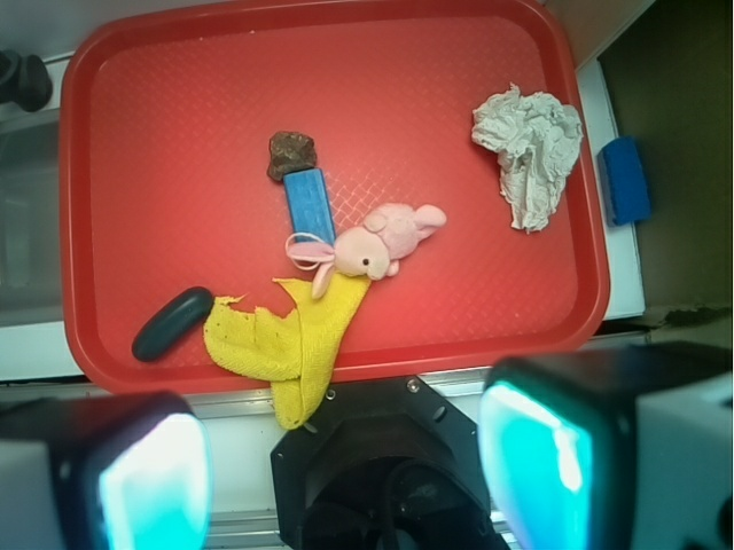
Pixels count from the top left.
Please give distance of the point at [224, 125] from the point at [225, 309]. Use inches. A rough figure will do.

I'd say 6 in.

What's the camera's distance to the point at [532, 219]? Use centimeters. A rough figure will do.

Roughly 27 cm from the viewpoint.

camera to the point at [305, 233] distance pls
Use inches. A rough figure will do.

Somewhere near 10 in.

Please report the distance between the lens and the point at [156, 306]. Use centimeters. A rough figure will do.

That's 28 cm.

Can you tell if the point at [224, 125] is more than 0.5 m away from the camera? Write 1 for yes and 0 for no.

0

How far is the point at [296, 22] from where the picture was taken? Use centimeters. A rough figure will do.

The depth is 29 cm.

